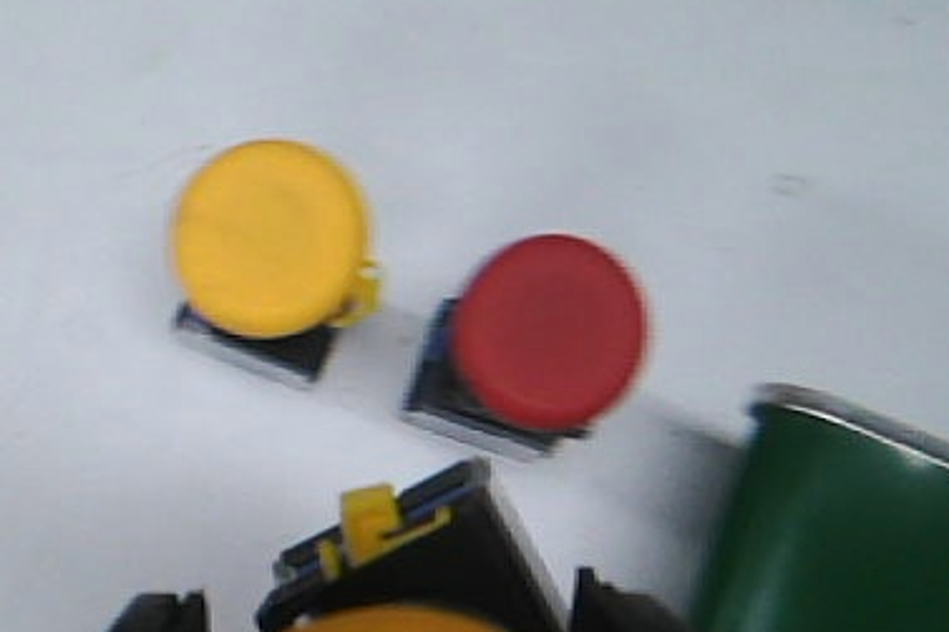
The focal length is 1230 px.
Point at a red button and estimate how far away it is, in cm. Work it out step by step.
Position in the image: (547, 323)
Edge pixels: (480, 402), (621, 262)
Apparent size = √((621 - 480)² + (402 - 262)²) = 199 px
True size ≈ 3.8 cm
Depth = focal length × true size / apparent size = 1230 × 3.8 / 199 = 23.5 cm
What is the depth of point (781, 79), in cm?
32.8
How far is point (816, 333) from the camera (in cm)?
31.7
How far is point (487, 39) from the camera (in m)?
0.32
